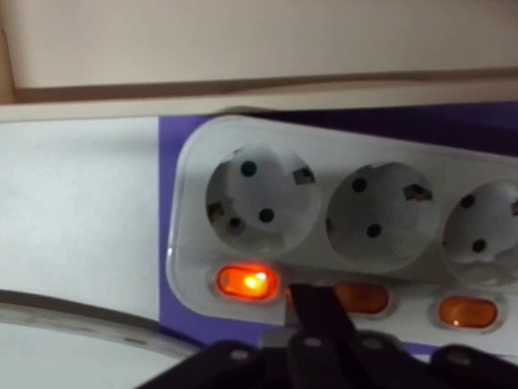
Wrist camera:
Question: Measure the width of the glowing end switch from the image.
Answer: Approximately 0.014 metres

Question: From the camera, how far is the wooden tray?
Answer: Approximately 0.195 metres

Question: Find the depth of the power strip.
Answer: Approximately 0.191 metres

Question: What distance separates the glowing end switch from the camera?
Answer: Approximately 0.194 metres

